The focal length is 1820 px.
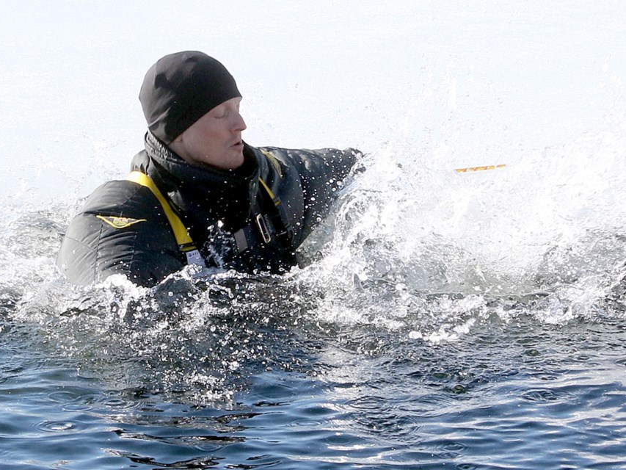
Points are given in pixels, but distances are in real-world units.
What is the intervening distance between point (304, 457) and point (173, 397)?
158 cm

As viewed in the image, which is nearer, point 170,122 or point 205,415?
point 205,415

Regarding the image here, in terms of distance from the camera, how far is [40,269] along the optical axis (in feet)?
47.1

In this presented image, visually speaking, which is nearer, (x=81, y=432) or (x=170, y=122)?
(x=81, y=432)

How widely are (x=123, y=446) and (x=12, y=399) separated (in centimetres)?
152

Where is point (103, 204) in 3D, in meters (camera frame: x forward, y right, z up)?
(11.59, -1.33, 0.19)

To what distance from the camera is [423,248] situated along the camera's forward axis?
1358 centimetres

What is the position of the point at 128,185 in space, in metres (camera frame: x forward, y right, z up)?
(11.82, -1.20, 0.32)

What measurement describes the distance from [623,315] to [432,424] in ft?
11.6

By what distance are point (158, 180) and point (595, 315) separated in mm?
3029

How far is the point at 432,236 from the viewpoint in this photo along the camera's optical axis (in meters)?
14.0

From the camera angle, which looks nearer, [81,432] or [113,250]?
[81,432]

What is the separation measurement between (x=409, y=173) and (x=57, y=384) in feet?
19.4

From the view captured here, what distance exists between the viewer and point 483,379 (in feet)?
28.3

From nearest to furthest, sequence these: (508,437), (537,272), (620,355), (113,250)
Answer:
(508,437), (620,355), (113,250), (537,272)

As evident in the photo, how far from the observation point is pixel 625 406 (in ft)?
25.5

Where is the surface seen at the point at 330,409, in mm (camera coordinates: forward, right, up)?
(8009, 78, -768)

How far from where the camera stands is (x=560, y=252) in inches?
541

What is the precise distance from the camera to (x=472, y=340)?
9984 millimetres

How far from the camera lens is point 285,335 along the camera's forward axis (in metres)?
10.4

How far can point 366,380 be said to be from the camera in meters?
8.71

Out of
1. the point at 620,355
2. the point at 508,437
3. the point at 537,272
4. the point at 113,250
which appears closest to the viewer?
the point at 508,437

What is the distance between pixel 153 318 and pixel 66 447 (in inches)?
130
